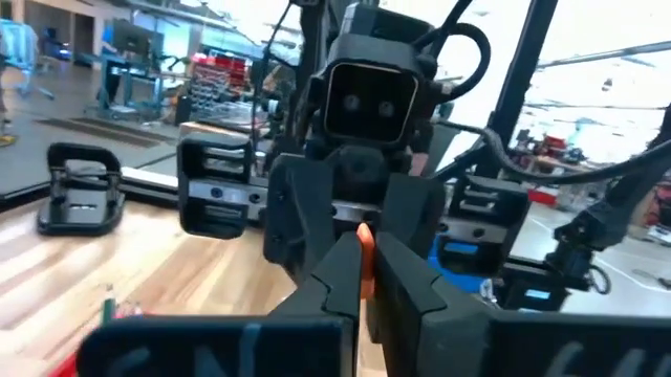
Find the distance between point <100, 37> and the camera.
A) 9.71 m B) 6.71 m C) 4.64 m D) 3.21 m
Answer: C) 4.64 m
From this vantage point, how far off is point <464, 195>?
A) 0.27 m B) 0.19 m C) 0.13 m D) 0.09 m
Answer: B) 0.19 m
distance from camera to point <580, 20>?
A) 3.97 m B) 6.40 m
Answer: A) 3.97 m
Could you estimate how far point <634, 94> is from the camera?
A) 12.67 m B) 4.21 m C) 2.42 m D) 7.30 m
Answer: B) 4.21 m
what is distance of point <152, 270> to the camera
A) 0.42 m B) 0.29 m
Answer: A) 0.42 m
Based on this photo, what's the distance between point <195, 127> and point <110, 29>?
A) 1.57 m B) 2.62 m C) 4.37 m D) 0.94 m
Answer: C) 4.37 m
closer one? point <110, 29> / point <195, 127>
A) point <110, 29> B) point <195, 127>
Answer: B) point <195, 127>
